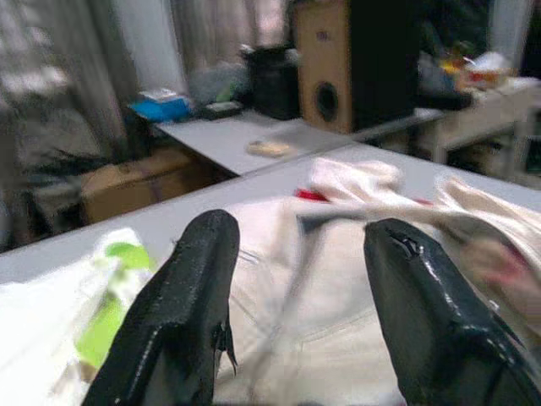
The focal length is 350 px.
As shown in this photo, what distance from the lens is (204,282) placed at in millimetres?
67

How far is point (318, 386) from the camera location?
0.21 metres

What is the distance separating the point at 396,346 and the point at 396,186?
579 millimetres

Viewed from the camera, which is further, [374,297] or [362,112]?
[362,112]

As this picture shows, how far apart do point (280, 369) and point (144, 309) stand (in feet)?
0.60

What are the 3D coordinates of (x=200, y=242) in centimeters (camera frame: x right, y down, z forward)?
(-1.6, 0.9, 7.9)

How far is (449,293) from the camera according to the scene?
0.06 m

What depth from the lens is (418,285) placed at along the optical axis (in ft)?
0.22

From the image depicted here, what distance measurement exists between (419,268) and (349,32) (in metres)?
0.90

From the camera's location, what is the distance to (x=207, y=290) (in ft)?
0.22

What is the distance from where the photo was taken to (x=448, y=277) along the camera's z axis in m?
0.07

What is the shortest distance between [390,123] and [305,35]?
345mm

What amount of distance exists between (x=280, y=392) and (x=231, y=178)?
678 millimetres

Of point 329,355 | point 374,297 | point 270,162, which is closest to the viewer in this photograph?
point 374,297

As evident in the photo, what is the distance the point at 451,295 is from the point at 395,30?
99.0cm

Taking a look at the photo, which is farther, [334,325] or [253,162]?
[253,162]

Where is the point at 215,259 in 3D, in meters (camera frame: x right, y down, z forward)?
(-0.012, 0.012, 0.075)

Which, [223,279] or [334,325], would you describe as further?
[334,325]

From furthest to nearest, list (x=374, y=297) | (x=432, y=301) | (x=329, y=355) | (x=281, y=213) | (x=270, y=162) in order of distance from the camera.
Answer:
1. (x=270, y=162)
2. (x=281, y=213)
3. (x=329, y=355)
4. (x=374, y=297)
5. (x=432, y=301)

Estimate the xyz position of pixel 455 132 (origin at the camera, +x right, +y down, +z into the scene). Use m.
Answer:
(0.599, -0.233, 1.120)

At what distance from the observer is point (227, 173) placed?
863 mm

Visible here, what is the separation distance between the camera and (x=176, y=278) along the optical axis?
0.221ft

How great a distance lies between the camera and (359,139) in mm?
934
